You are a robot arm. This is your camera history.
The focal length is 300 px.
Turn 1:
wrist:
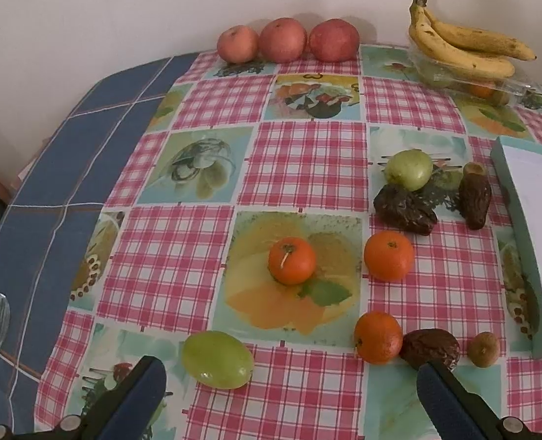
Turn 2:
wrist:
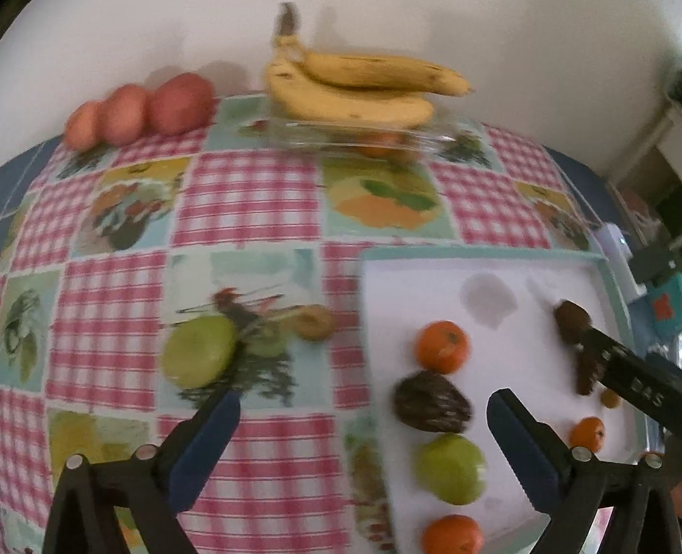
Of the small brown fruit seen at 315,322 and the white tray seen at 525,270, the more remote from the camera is the white tray.
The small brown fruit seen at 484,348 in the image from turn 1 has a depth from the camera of 6.3 inches.
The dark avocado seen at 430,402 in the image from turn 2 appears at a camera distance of 6.0 inches.
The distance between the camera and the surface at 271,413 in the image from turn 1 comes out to 7.0 inches.
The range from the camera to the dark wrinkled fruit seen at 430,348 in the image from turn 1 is 6.5 inches.
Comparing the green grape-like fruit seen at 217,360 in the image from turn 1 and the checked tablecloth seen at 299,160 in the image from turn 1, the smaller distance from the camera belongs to the green grape-like fruit.
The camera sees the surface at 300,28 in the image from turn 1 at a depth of 15.9 inches.
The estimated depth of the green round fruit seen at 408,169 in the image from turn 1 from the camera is 9.5 inches.
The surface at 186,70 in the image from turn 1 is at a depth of 19.2 inches.
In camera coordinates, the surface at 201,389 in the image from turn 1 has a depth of 7.7 inches.
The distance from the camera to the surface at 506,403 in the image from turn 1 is 5.7 inches.
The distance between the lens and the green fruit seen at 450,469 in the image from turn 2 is 5.2 inches.
